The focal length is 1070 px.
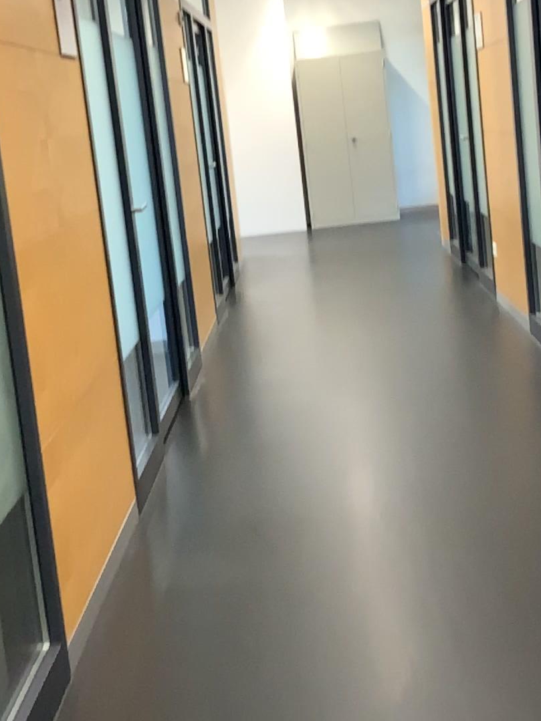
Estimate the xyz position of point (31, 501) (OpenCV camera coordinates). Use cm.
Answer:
(-58, 34, 264)

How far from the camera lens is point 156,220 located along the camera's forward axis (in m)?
4.54

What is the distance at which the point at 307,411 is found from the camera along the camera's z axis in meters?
4.78

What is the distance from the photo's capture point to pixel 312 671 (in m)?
2.66

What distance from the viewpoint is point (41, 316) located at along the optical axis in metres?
2.79

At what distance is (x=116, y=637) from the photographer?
293 cm

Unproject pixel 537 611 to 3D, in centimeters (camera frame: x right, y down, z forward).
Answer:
(68, 64, 282)

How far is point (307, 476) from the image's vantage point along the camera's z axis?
13.1ft

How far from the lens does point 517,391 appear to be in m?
4.81

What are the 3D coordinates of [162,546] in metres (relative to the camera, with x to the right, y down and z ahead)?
(-0.35, 0.59, 3.52)

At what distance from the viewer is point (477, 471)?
12.7 ft

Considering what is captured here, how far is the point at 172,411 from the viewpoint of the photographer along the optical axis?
470 centimetres
